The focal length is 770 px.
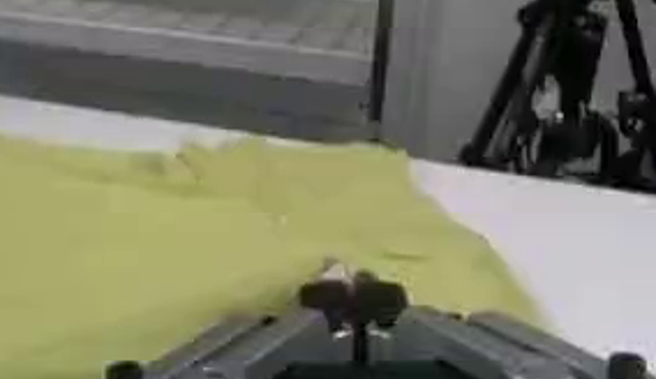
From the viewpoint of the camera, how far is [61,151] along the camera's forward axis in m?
0.491

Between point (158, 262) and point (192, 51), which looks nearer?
point (158, 262)

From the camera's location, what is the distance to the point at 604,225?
0.456 m

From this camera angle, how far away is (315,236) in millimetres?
417

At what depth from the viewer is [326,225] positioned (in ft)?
1.408

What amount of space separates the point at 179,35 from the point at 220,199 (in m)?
0.599

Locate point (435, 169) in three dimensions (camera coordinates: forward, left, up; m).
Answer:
(0.512, -0.072, 0.014)

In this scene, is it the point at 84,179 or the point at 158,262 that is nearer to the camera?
the point at 158,262

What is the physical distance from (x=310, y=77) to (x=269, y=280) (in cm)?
62.7

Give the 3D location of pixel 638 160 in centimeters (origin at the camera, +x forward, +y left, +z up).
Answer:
(107.1, -43.7, 4.1)

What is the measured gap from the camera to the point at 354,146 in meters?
0.523

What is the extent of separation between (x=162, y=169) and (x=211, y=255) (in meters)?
0.107

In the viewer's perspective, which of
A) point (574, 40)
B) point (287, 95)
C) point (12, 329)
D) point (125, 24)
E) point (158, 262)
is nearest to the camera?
point (12, 329)

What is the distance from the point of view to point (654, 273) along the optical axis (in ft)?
1.347

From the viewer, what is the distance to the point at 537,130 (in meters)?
1.022

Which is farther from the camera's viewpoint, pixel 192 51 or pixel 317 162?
pixel 192 51

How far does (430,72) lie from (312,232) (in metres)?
1.111

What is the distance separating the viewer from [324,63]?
3.159 ft

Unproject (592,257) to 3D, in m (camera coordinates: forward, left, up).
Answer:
(0.421, -0.145, -0.037)

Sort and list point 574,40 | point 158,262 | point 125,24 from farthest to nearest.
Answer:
point 125,24
point 574,40
point 158,262

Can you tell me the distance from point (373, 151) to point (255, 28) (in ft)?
2.042

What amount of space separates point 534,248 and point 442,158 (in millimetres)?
1124

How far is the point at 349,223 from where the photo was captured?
1.423ft
